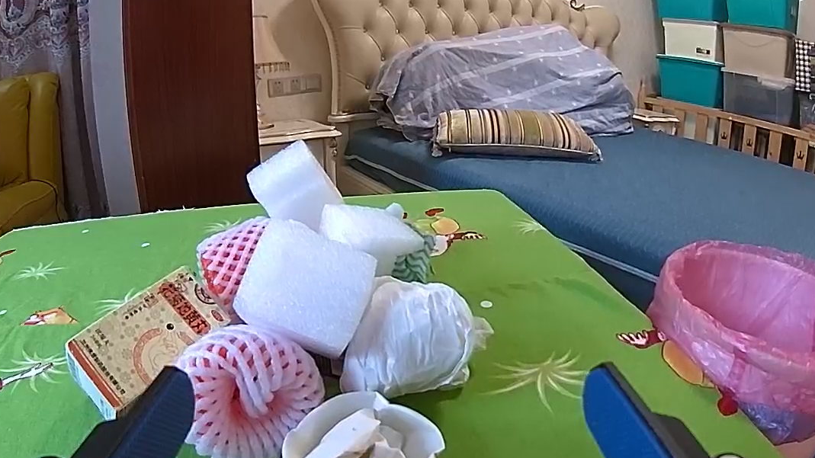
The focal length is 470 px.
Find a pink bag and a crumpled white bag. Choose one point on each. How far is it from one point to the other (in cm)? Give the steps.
Pink bag: pixel (771, 331), depth ≈ 38.1 cm
Crumpled white bag: pixel (410, 339), depth ≈ 23.6 cm
Offset in the image plane ≈ 41.1 cm
Depth offset = 38.1 - 23.6 = 14.5 cm
Straight-line distance = sqrt(offset in the image plane^2 + depth offset^2) = sqrt(41.1^2 + 14.5^2) = 43.6 cm
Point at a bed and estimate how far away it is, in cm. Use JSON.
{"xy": [620, 186], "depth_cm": 117.2}
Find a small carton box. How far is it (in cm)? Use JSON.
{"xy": [139, 347], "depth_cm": 24.0}
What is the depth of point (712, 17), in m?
2.43
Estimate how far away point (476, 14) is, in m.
2.23
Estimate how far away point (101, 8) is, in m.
1.28
